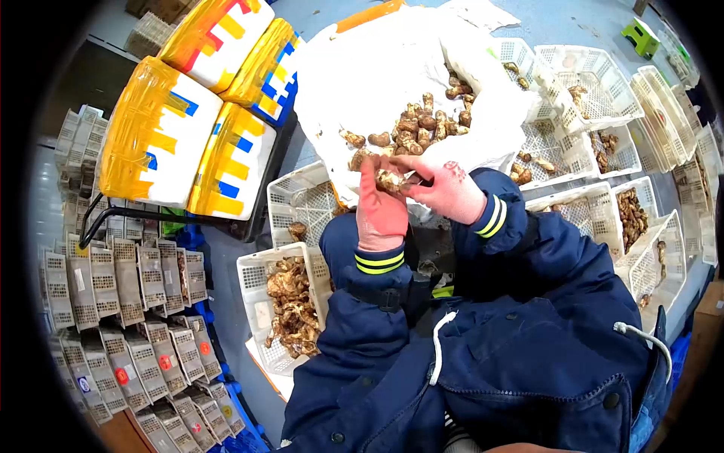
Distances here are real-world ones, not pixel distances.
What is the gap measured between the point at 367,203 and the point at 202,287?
1.271 meters

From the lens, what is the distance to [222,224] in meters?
0.892

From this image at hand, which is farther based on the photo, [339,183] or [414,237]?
[414,237]

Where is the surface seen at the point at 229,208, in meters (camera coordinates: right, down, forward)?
(-0.596, -0.071, 0.786)

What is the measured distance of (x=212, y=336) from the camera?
3.758 feet

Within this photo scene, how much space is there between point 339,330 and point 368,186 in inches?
8.00

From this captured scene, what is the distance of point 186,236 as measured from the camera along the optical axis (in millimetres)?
1179

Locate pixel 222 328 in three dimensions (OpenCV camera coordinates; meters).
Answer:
(-1.022, 0.666, 1.155)

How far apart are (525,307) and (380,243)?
0.683 feet

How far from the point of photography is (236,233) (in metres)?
0.885

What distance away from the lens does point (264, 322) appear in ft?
2.578

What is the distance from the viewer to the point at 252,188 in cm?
88.0

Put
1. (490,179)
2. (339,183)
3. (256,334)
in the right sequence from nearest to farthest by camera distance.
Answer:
1. (490,179)
2. (339,183)
3. (256,334)

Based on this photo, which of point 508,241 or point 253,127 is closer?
point 508,241

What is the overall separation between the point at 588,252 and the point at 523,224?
129 millimetres

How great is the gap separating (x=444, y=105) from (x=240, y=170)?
0.777 meters

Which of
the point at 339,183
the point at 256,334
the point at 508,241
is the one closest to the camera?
the point at 508,241

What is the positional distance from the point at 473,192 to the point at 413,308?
0.656 ft

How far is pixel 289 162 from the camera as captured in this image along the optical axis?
1.102m

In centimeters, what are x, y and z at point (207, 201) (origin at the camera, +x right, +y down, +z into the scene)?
(-61.9, -9.1, 66.7)

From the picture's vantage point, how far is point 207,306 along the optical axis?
1.190m

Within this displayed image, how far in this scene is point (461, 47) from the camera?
43.5 cm
